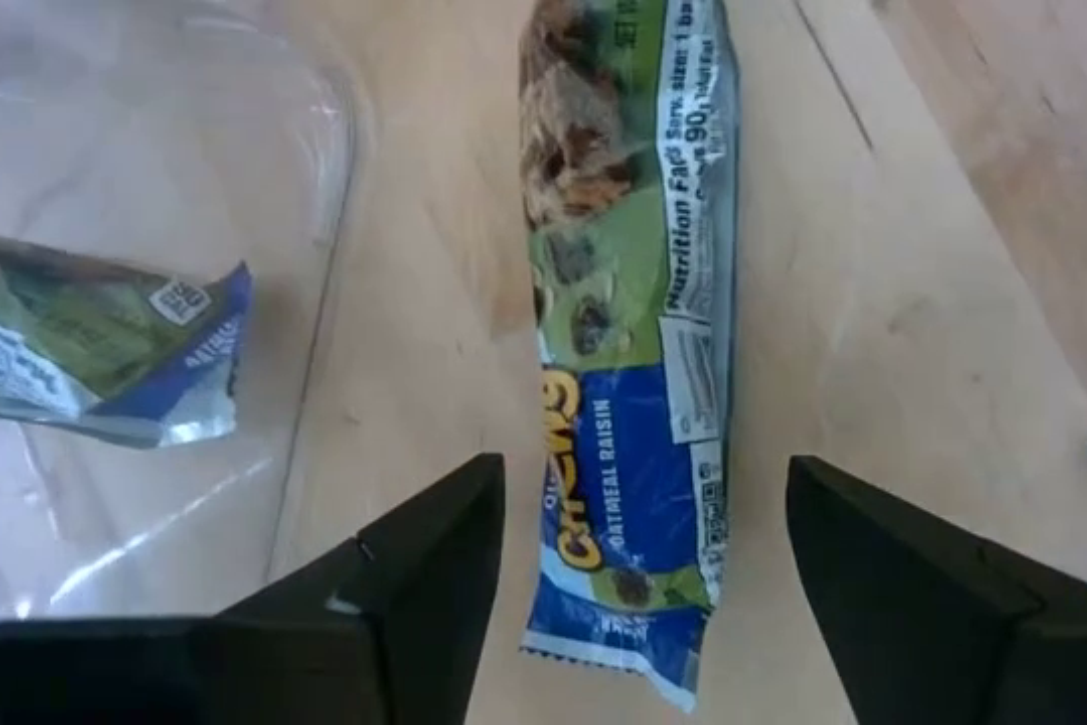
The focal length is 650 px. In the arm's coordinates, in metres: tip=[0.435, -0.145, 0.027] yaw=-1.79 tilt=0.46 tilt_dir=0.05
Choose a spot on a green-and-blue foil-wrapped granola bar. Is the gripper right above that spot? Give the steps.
Green-and-blue foil-wrapped granola bar: pixel (631, 345)
Spot straight below the gripper: (647, 482)
Gap right in the picture ≈ -0.001 m
Gap up in the picture ≈ 0.021 m
Picture right, in the arm's axes = (cos(yaw), sin(yaw)) = (cos(-1.79), sin(-1.79)) = (-0.217, -0.976)
Picture up, in the arm's axes = (-sin(yaw), cos(yaw)) = (0.976, -0.217)
Move = gap right * picture right + gap up * picture up = -0.001 * (-0.217, -0.976) + 0.021 * (0.976, -0.217) = (0.021, -0.004) m
Target = tip + move = (0.435, -0.145) + (0.021, -0.004) = (0.456, -0.149) m
Length of the move = sqrt(0.021^2 + (-0.004)^2) = 0.021 m
Lined up (within 0.02 m)? 0.021 >= 0.02, so no
